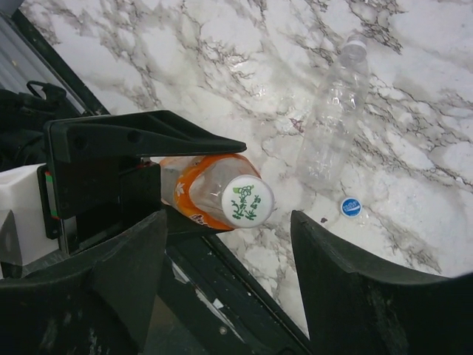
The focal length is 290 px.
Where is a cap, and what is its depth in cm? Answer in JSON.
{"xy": [247, 196], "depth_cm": 16.2}
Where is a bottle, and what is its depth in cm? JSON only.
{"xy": [199, 188], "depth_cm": 20.0}
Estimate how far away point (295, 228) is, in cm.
13.0
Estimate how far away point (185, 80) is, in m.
0.470
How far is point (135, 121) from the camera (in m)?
0.212
